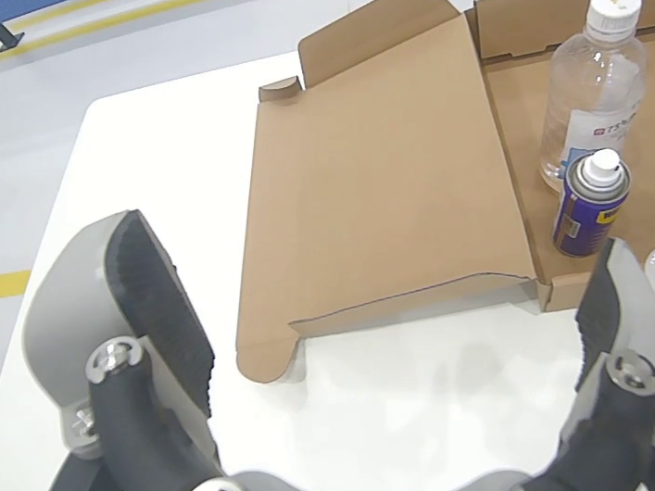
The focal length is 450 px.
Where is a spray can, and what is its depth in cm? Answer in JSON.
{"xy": [595, 178], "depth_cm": 29.7}
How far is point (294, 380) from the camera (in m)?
0.38
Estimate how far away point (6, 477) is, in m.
0.39
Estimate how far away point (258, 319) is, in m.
0.41
